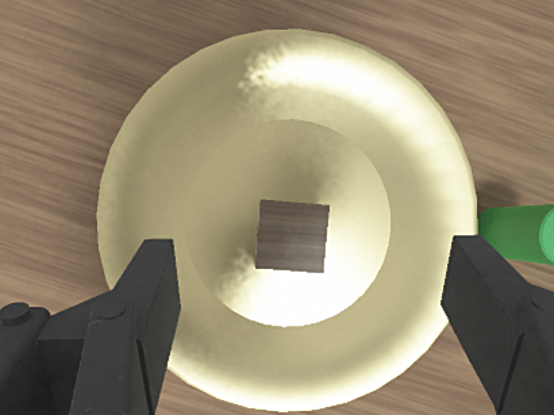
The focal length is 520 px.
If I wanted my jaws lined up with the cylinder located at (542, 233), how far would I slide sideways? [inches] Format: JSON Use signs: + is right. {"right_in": 4.5}
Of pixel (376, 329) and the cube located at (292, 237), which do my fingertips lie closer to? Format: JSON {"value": "cube located at (292, 237)"}
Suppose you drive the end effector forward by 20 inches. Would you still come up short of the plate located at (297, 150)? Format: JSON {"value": false}
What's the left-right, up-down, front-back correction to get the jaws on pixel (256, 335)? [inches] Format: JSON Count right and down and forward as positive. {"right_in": -0.6, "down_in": 5.0, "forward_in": 5.3}
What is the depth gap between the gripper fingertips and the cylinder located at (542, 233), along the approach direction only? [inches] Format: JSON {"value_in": 4.2}
